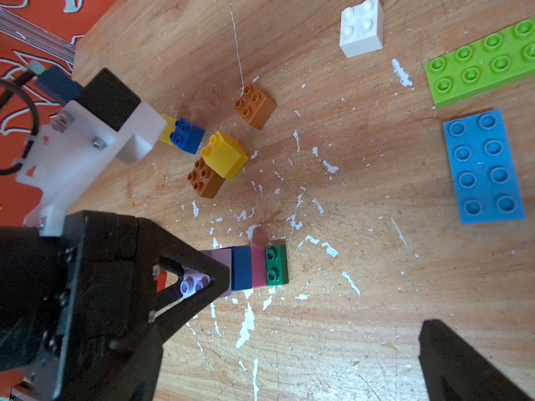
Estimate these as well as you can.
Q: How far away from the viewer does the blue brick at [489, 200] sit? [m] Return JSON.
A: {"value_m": 0.166}
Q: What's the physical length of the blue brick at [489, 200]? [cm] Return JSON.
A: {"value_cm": 6.4}
